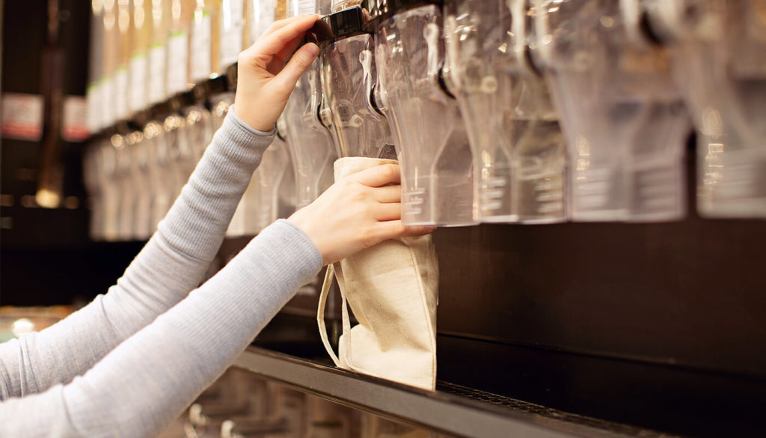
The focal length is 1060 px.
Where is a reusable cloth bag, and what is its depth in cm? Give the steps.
Location: (385, 305)
Edges: (364, 157), (396, 380)
Apparent size = sqrt((396 - 364)^2 + (380 - 157)^2) = 225 px
Actual size ≈ 25.8 cm
Distance = focal length * actual size / apparent size = 1060 * 25.8 / 225 = 121.5 cm
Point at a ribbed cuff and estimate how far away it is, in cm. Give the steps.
Location: (294, 248)
Edges: (271, 224), (317, 272)
Apparent size = sqrt((317 - 271)^2 + (272 - 224)^2) = 66 px
Actual size ≈ 7.2 cm
Distance = focal length * actual size / apparent size = 1060 * 7.2 / 66 = 115.6 cm
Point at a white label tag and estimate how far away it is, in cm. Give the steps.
Location: (200, 49)
Edges: (199, 80), (203, 13)
Apparent size = sqrt((203 - 199)^2 + (80 - 13)^2) = 67 px
Actual size ≈ 10.4 cm
Distance = focal length * actual size / apparent size = 1060 * 10.4 / 67 = 164.5 cm
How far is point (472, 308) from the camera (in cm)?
135.4
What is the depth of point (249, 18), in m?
1.516
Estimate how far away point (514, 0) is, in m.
1.042
